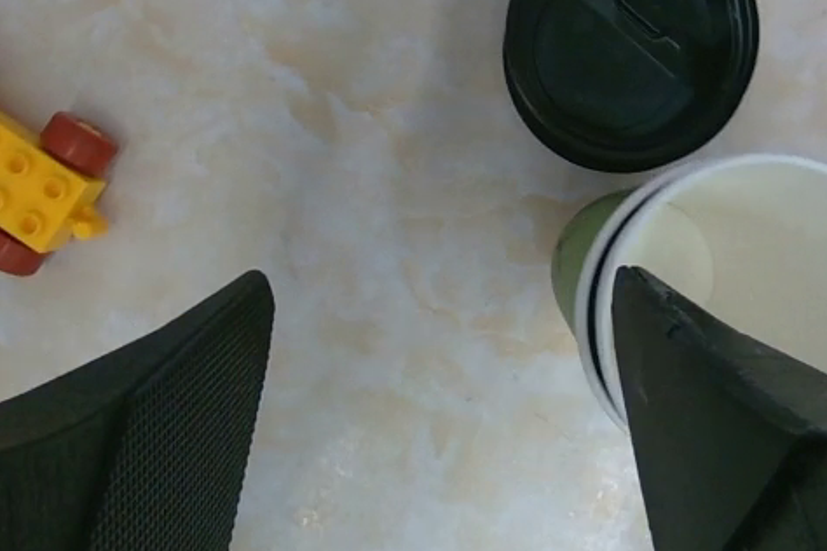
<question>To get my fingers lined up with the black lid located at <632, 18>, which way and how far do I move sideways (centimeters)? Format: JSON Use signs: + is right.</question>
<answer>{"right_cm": 7.0}</answer>
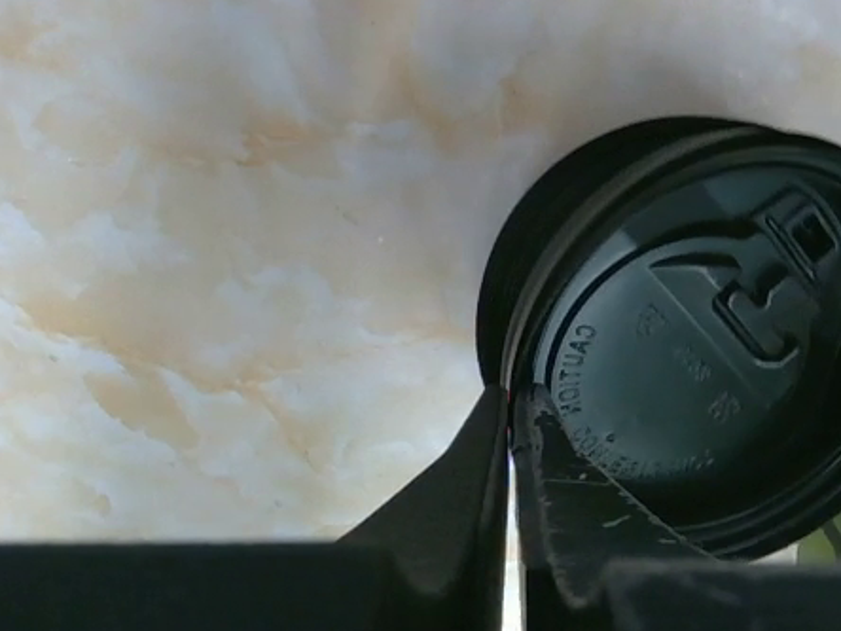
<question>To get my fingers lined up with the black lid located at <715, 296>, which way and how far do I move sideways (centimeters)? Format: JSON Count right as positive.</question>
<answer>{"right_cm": 4.0}</answer>
